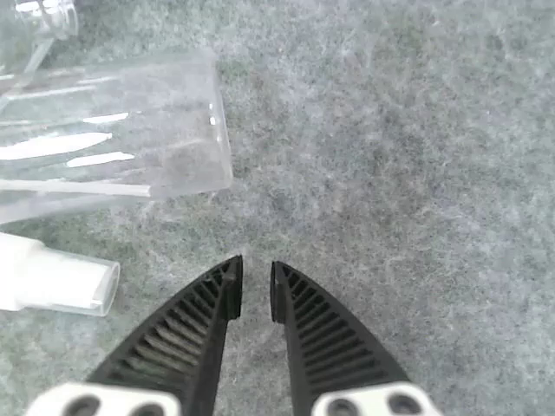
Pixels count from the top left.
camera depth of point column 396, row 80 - 0.15 m
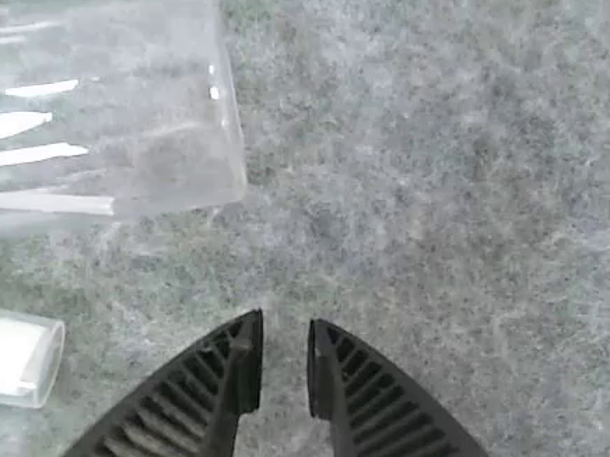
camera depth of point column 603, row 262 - 0.17 m
